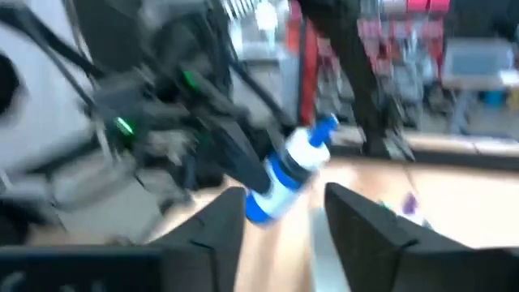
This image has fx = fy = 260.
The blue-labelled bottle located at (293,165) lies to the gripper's right.
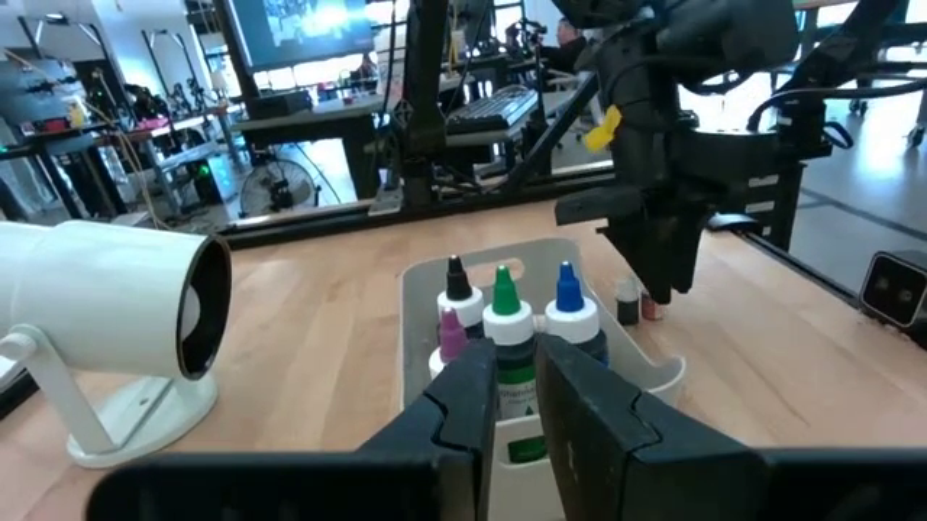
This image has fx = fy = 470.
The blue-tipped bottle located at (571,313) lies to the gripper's right.
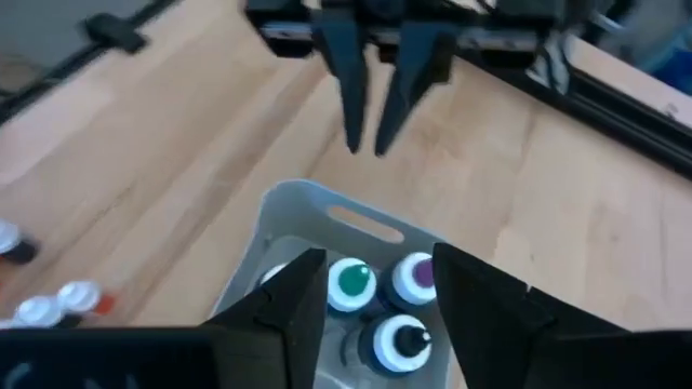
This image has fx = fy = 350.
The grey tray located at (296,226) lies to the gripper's left.
